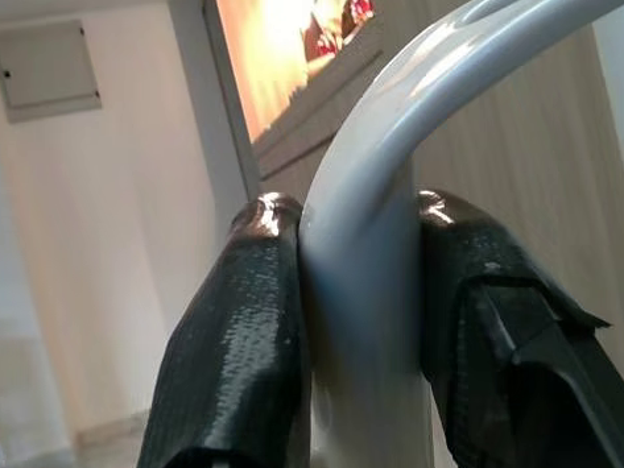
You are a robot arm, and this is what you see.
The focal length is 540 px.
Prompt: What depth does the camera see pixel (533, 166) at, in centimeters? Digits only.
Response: 98.4

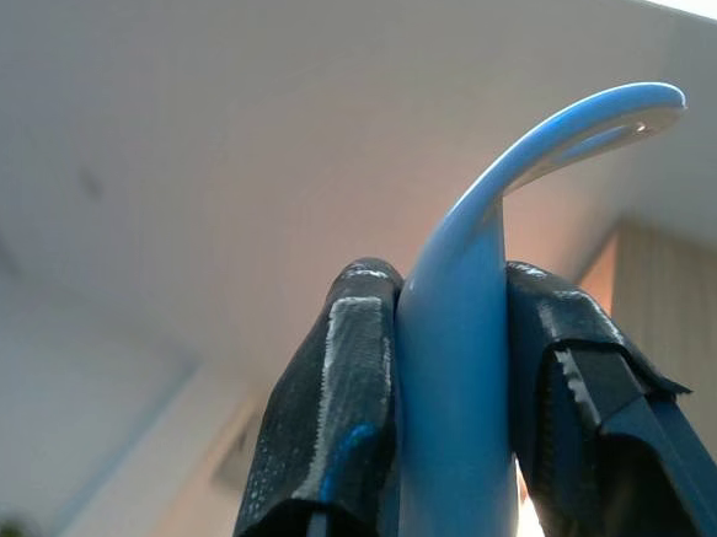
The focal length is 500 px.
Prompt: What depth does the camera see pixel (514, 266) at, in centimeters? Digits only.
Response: 8.2

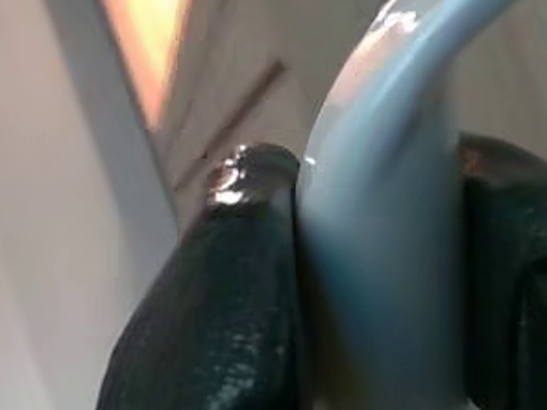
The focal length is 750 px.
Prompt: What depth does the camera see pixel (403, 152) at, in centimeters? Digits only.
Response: 6.9

